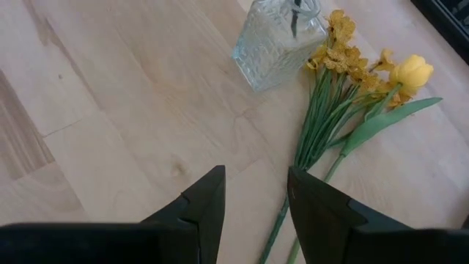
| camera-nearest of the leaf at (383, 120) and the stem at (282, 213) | the stem |
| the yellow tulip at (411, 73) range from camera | 268 millimetres |
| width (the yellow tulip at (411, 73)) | 37 millimetres |
